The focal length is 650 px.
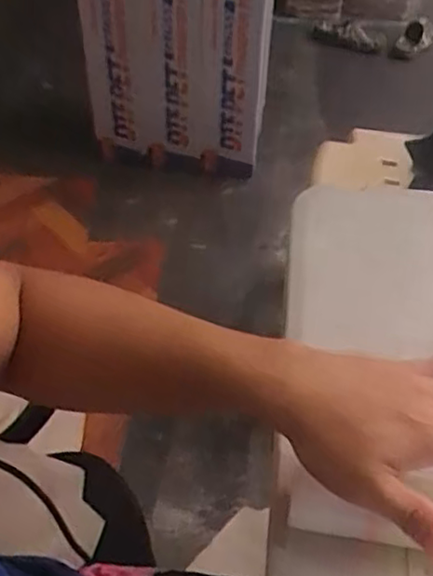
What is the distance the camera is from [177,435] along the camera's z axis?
1.302 meters

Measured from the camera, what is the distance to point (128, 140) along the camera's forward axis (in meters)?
1.936

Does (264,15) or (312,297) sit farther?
(264,15)

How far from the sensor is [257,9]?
1.578 m

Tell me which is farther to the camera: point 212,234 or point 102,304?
point 212,234

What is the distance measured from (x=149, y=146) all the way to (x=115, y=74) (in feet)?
0.782

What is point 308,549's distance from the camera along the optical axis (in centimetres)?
42.3

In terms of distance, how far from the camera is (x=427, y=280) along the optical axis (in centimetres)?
59.2

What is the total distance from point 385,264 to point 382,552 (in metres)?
0.278

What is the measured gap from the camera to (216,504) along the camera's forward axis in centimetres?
125.2

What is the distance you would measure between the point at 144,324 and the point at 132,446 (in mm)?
948

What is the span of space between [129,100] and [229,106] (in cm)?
29.2

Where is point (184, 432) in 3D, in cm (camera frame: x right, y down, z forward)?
(-6.2, 28.4, 129.8)

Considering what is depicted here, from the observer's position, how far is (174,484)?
127.1 centimetres

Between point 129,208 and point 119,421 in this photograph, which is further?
point 129,208

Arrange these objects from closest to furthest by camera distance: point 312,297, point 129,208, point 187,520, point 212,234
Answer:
point 312,297 < point 187,520 < point 212,234 < point 129,208

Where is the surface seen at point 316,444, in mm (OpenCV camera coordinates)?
(56, 88, 367)

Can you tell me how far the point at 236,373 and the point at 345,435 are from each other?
71mm

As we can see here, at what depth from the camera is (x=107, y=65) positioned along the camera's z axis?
180.1cm

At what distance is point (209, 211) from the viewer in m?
1.824

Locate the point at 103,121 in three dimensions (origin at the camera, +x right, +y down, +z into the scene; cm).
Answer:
(-33.9, -50.3, 194.6)

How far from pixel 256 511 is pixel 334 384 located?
0.941 meters

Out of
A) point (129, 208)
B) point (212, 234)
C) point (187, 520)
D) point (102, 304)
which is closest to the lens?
point (102, 304)
